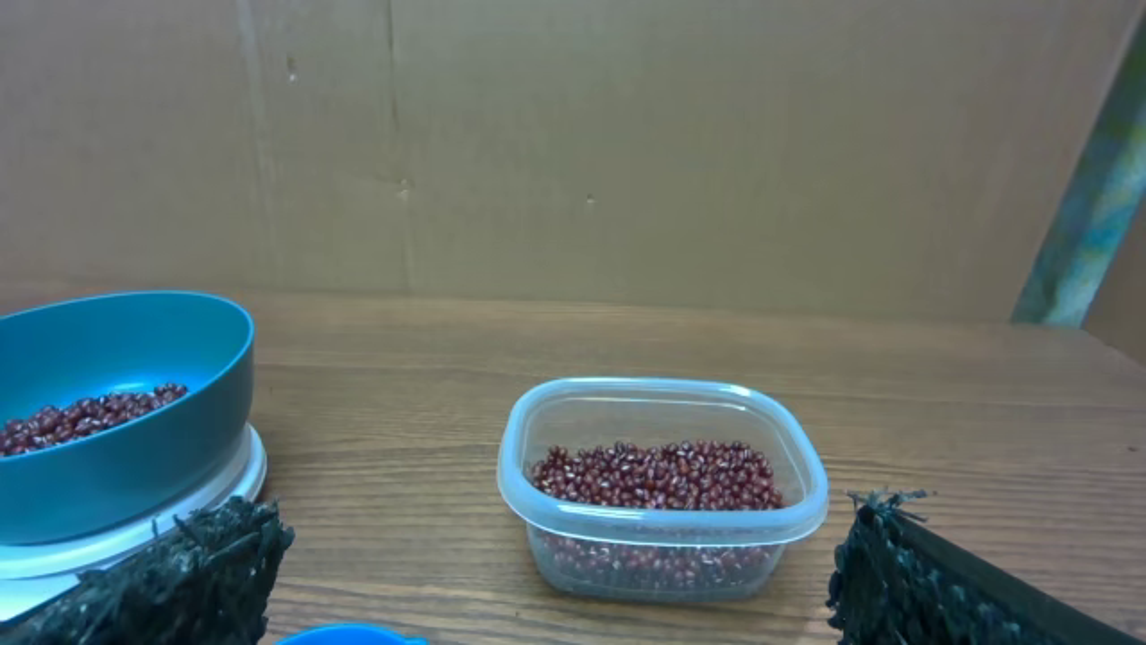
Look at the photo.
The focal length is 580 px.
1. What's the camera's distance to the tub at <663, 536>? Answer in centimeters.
Approximately 25.0 centimeters
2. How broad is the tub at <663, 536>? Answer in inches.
Approximately 6.0 inches
